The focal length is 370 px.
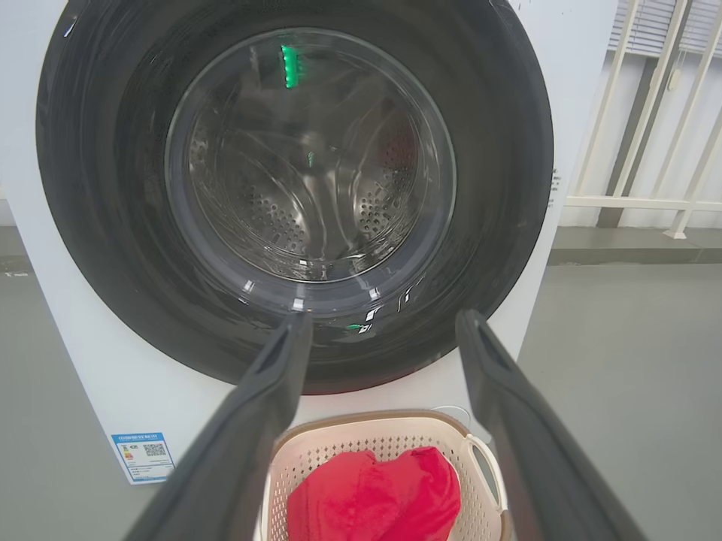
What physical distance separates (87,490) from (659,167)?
75.85 inches

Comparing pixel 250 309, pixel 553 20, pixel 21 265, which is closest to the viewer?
pixel 553 20

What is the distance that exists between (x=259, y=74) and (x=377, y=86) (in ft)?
0.380

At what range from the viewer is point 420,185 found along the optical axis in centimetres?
42.7

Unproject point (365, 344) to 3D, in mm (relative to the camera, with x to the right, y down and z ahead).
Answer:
(7, 95, 461)

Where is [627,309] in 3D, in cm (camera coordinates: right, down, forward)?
(91.8, 13.5, 118.3)

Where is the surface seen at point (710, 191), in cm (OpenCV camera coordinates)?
(144.5, -33.0, 139.3)

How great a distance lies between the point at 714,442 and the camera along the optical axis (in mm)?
701

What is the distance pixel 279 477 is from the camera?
488 millimetres

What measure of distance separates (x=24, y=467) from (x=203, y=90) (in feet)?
2.049

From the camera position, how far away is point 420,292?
46.1 centimetres

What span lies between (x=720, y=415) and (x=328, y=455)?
0.941 metres

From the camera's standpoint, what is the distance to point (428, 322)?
455mm

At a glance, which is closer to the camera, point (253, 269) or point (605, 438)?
point (253, 269)

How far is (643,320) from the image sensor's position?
44.84 inches

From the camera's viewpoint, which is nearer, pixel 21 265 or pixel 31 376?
pixel 31 376

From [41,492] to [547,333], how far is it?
3.704 feet

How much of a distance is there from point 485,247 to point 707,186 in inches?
64.07

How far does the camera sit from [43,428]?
23.91 inches

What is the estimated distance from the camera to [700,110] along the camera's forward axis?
1.257m

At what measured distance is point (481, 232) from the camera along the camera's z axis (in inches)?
16.63

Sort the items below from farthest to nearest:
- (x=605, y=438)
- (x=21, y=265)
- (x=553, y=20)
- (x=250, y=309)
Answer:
(x=21, y=265) > (x=605, y=438) > (x=250, y=309) > (x=553, y=20)

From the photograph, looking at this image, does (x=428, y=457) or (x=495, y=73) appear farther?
(x=428, y=457)
